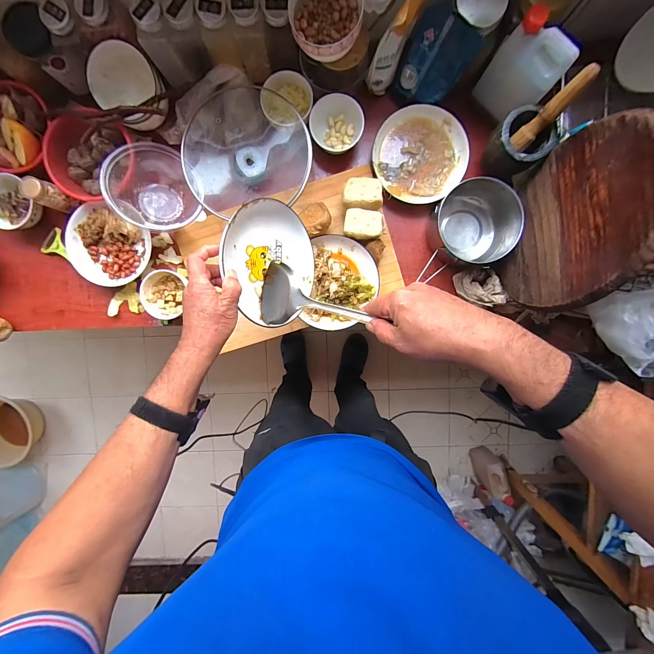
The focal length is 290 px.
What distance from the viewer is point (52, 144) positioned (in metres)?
0.613

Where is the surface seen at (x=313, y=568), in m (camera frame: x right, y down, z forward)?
(-0.012, 0.209, 0.251)

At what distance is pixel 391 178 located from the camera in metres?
0.638

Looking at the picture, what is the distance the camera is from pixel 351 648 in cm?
19.8

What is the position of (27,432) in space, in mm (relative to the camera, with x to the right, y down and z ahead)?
(-1491, 525, 1445)

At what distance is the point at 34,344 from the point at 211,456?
1032mm

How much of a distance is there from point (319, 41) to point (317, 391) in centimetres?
125.4

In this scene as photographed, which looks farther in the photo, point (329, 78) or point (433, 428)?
point (433, 428)

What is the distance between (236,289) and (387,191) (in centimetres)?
42.0

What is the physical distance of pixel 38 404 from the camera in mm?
1475

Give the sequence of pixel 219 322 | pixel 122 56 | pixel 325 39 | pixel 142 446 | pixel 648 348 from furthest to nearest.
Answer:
pixel 122 56 → pixel 325 39 → pixel 648 348 → pixel 219 322 → pixel 142 446

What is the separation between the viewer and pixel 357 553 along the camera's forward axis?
26.2 centimetres

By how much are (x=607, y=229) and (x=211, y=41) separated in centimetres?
75.2

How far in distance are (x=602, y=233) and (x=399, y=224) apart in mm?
350

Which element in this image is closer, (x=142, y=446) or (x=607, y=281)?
(x=142, y=446)

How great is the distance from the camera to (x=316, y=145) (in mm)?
631

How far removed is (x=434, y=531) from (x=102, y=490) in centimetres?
31.9

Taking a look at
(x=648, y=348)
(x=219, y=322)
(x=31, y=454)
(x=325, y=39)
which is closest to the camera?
(x=219, y=322)

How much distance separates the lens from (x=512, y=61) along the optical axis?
0.520 metres

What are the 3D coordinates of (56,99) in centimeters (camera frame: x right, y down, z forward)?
(-60.3, -50.6, 64.5)

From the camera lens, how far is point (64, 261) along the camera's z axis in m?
0.670

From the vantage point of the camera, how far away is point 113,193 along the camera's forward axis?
0.583m

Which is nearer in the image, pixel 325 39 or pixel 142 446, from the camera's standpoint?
pixel 142 446
